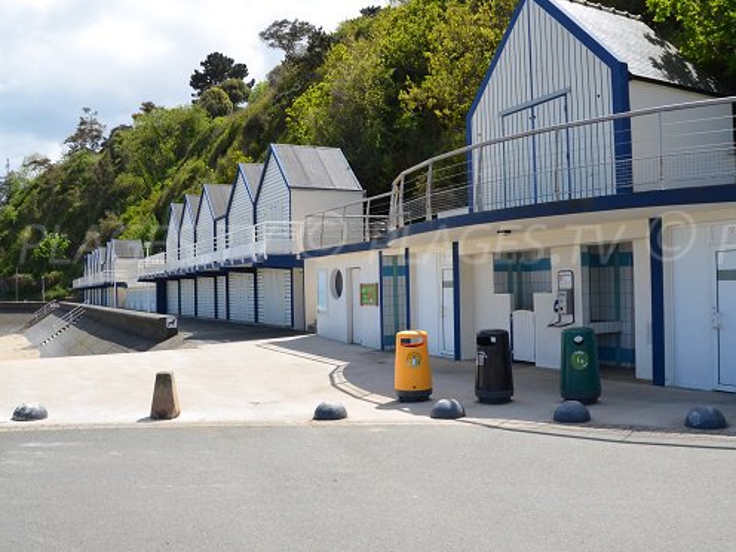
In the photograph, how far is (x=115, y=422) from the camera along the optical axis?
1102 centimetres

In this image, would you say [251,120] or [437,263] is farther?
[251,120]

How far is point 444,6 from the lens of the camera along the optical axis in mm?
39146

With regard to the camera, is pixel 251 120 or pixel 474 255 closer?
pixel 474 255

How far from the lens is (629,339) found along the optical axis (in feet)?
51.0

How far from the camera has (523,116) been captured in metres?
16.5

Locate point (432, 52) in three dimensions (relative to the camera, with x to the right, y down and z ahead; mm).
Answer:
(2776, -9608, 32835)

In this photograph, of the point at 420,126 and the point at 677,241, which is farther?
the point at 420,126

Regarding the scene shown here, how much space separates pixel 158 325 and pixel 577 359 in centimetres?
2115

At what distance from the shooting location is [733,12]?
1529 cm

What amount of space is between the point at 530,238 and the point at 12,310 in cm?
7341

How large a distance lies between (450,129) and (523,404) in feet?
70.5

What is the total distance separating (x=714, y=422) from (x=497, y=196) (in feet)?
28.0

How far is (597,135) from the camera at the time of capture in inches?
562

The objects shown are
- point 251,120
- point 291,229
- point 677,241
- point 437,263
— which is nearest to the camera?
point 677,241

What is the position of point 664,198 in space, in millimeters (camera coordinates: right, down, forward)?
(4421, -1164, 11430)

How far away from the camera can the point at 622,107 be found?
14.0m

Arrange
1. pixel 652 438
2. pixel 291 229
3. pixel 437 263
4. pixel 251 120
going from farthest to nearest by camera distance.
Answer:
1. pixel 251 120
2. pixel 291 229
3. pixel 437 263
4. pixel 652 438

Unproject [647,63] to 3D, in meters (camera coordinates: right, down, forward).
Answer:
(5.54, -4.22, 15.13)

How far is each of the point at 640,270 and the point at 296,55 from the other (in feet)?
199

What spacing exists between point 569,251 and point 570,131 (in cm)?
235

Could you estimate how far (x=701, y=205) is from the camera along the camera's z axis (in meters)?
11.4

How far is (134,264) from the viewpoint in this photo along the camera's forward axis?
64.9 metres
